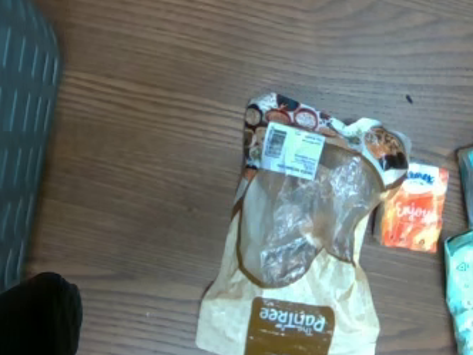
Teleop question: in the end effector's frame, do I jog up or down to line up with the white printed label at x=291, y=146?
down
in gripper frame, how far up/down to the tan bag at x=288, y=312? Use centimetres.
down: 22.0 cm
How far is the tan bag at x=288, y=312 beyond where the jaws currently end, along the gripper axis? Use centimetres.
20.4 cm
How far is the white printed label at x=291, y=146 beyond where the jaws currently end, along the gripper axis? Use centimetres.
26.7 cm
